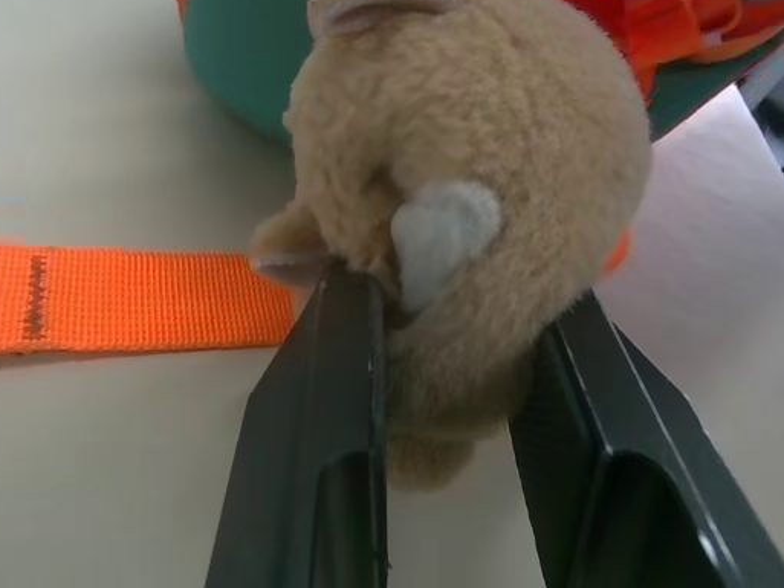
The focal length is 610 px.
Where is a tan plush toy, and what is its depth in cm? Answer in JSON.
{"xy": [465, 118], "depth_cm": 7.1}
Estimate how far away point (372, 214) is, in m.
0.076
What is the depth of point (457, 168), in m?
0.070
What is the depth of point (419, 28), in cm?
7.5
